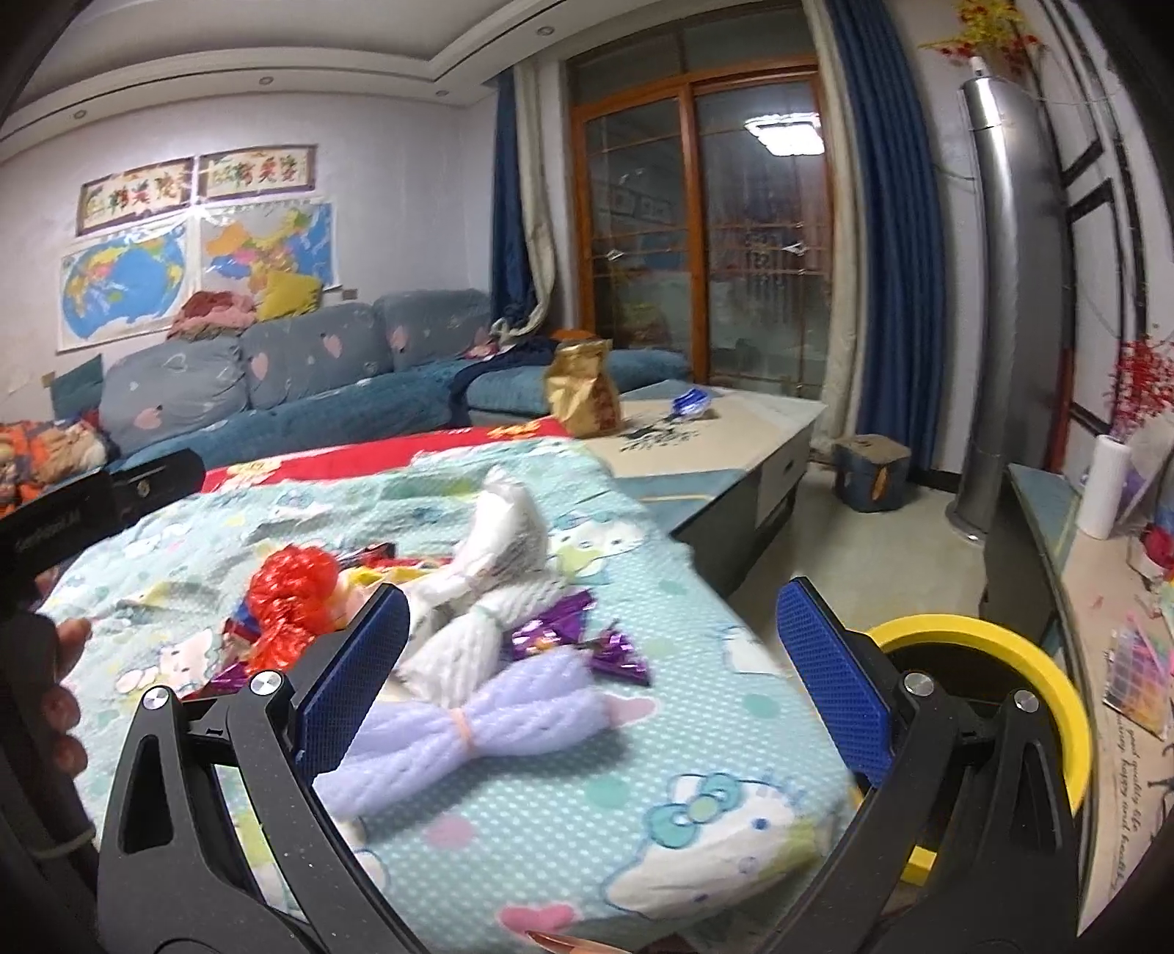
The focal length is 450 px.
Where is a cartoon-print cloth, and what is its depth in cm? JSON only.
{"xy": [715, 787], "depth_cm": 16.9}
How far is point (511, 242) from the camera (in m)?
2.626
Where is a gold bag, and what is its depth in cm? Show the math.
Pixel: (580, 389)
Edges: (546, 394), (613, 383)
Size in the image = √((613 - 546)² + (394 - 383)²) = 68 px
Actual size ≈ 18.0 cm
Depth = focal length · actual size / size in the image = 450 · 18.0 / 68 = 119.1 cm
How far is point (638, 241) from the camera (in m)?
2.522
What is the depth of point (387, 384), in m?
2.173
